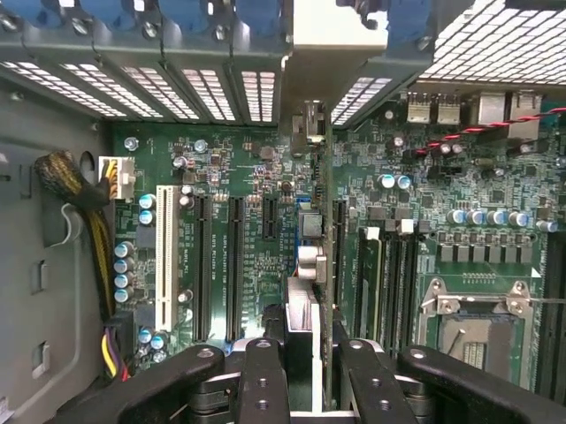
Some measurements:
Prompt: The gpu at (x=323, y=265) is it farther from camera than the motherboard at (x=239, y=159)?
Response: Nope

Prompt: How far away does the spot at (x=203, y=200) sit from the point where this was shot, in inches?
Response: 8.2in

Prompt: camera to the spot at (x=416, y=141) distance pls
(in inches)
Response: 8.5in

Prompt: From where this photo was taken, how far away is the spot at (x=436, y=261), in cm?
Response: 22.1cm

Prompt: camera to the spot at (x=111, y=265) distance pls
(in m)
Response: 0.207m

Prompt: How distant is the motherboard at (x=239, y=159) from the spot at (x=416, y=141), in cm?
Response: 11.0cm

